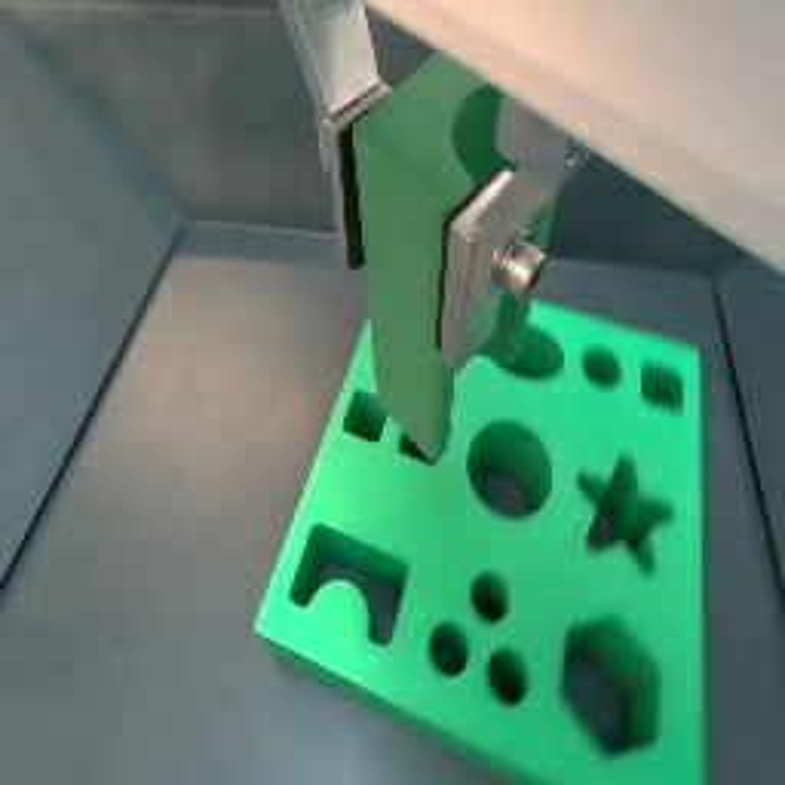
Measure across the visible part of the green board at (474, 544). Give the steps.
Real size ≈ 24.0 cm
Edges: (286, 544), (700, 544)
Size in the image = 700 - 286 = 414 px
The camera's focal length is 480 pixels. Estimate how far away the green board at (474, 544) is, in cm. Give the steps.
Depth = focal length · real size / size in the image = 480 · 24.0 / 414 = 27.8 cm
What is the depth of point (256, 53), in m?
0.390
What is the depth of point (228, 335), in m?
0.423
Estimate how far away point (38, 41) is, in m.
0.420
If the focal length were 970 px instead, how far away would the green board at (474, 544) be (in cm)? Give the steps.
Depth = focal length · real size / size in the image = 970 · 24.0 / 414 = 56.2 cm
